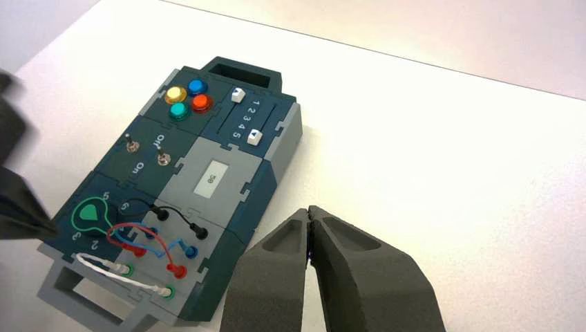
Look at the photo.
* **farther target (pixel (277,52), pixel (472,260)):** Pixel (277,52)
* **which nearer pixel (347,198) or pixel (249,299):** Pixel (249,299)
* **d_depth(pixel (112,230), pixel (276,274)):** 27 centimetres
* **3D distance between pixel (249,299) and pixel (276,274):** 1 centimetre
